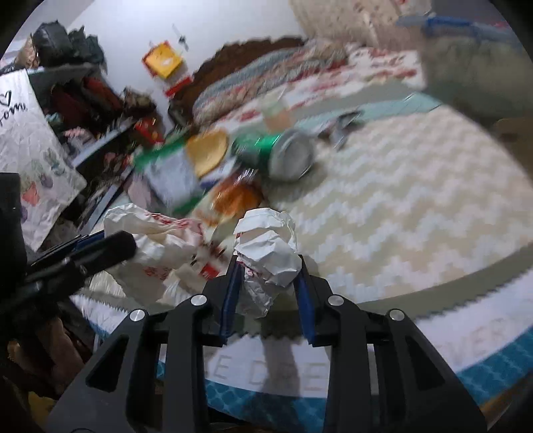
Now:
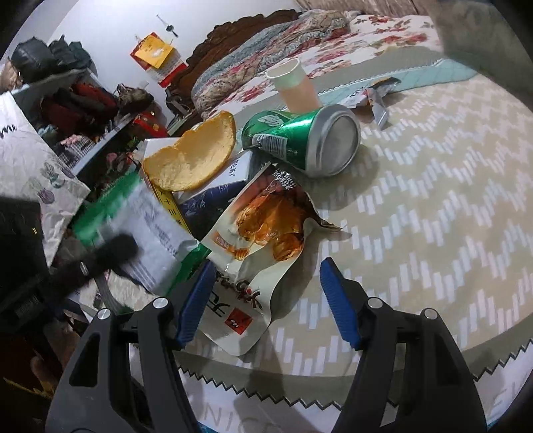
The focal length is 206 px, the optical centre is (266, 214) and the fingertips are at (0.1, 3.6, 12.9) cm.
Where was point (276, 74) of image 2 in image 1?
[265, 102]
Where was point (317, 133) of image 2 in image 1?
[279, 149]
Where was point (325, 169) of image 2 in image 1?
[285, 176]
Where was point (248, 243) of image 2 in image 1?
[220, 216]
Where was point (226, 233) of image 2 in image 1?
[205, 210]
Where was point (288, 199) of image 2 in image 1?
[250, 187]
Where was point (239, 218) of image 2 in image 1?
[215, 200]
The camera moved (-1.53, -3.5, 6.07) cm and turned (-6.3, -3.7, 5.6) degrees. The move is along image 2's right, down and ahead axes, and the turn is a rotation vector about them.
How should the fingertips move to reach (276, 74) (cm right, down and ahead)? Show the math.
Match in image 1: (265, 102)
Lens distortion: too large to triangulate
Depth by eye ≈ 18.8 cm
Right of the camera ≈ 1.1 cm
Down from the camera ≈ -15.4 cm
Offset = (right, down, depth) − fingertips = (1.1, -15.4, 18.8) − (0.1, 3.6, 12.9) = (1.0, -19.0, 5.9) cm
Would the fingertips close on that exact spot? no
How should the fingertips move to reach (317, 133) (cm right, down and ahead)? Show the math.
Match in image 1: (279, 149)
Lens distortion: too large to triangulate
Depth by eye ≈ 12.1 cm
Right of the camera ≈ 3.2 cm
Down from the camera ≈ -5.1 cm
Offset = (right, down, depth) − fingertips = (3.2, -5.1, 12.1) − (0.1, 3.6, 12.9) = (3.1, -8.7, -0.8) cm
Would the fingertips close on that exact spot? no
